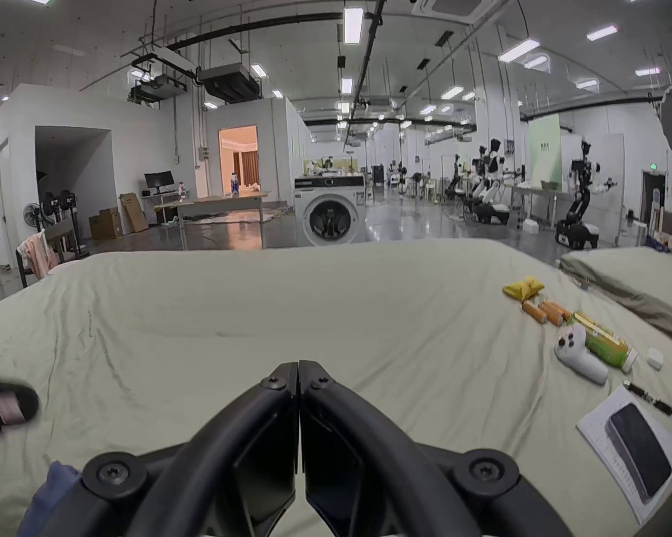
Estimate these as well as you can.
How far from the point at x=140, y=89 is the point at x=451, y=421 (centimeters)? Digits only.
734

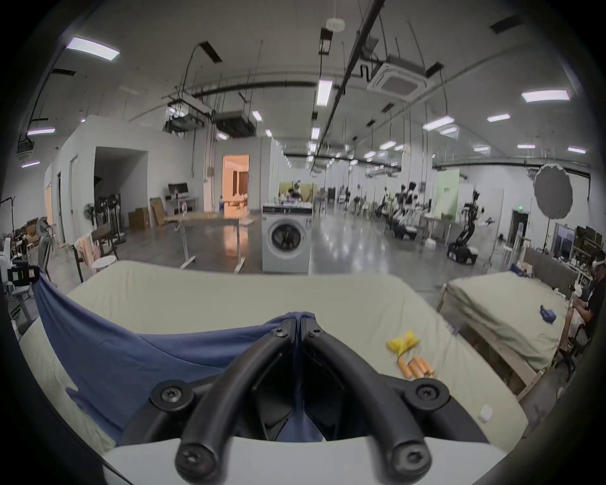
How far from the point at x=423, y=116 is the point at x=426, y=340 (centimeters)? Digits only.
817

